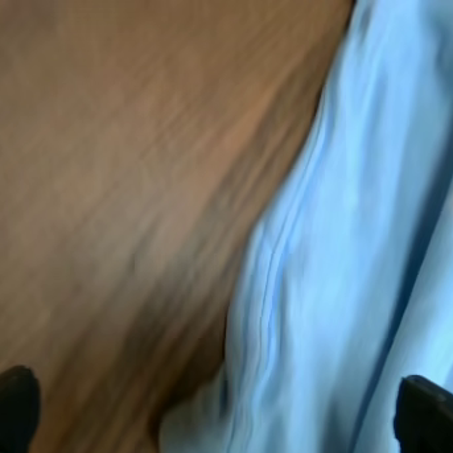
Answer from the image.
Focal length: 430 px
| left/right shift for the cloth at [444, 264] (centimetres; count left as positive) | -8.3 |
| the cloth depth value (centimetres) | 15.6 |
